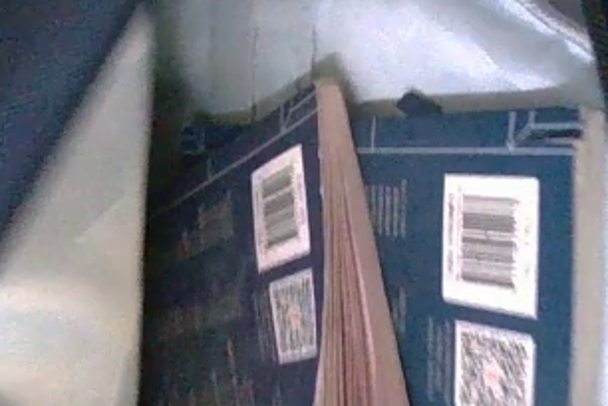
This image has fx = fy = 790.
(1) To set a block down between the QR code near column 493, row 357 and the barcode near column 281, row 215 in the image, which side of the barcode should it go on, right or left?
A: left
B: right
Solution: B
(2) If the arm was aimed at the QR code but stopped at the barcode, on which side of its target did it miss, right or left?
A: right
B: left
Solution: B
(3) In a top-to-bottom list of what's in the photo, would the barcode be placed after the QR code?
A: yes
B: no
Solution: B
